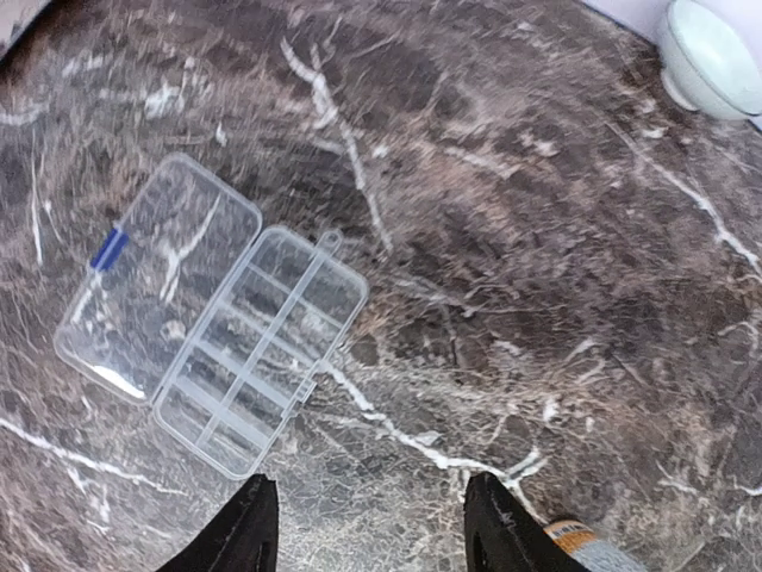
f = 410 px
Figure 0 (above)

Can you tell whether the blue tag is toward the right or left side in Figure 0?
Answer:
left
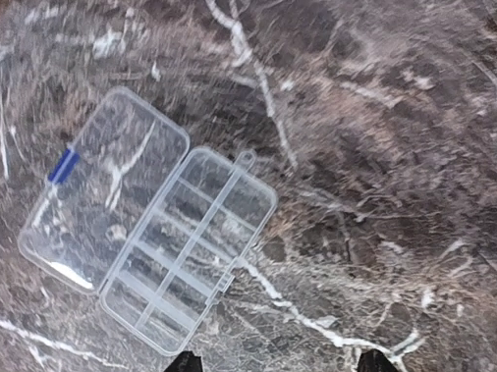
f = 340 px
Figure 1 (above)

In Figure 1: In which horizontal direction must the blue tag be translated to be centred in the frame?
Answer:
right
